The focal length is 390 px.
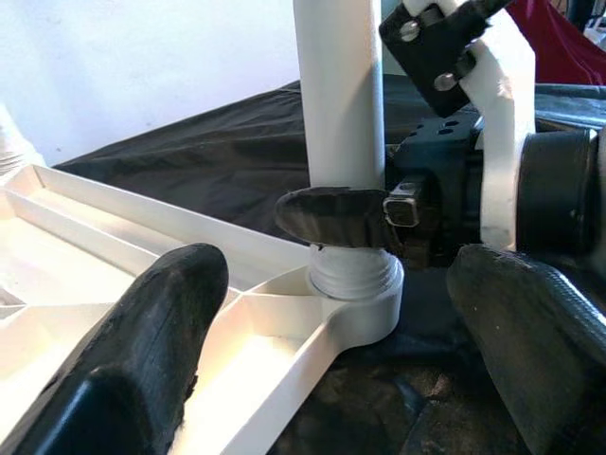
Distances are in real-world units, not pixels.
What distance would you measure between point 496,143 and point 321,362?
12.4cm

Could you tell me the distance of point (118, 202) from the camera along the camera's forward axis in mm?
328

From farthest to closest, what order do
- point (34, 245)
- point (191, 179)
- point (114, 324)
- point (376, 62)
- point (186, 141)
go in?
point (186, 141) → point (191, 179) → point (34, 245) → point (376, 62) → point (114, 324)

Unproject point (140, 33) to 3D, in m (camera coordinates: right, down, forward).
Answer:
(-0.261, -0.302, 0.607)

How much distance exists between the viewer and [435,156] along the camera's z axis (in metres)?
0.153

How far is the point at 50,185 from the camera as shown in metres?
0.386

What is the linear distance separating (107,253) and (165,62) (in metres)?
0.486

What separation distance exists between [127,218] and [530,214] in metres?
0.297

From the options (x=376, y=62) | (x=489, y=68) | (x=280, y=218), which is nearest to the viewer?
(x=489, y=68)

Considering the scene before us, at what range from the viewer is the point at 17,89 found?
0.501 m

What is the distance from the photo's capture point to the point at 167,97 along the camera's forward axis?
0.672 meters

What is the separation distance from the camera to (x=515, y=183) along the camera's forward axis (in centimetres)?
13.2

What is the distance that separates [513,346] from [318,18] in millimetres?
128

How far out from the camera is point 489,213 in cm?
13.7

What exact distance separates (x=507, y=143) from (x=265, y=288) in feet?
0.462

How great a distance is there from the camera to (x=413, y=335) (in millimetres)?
204

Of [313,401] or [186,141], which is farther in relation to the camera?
[186,141]

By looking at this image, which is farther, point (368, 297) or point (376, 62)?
point (368, 297)

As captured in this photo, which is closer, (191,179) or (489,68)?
(489,68)

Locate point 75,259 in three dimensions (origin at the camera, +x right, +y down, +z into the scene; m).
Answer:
(-0.173, 0.025, 0.288)

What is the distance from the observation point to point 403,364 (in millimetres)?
190

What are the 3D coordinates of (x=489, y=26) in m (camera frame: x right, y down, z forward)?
(0.057, -0.062, 0.120)

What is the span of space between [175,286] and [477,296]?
0.066 meters
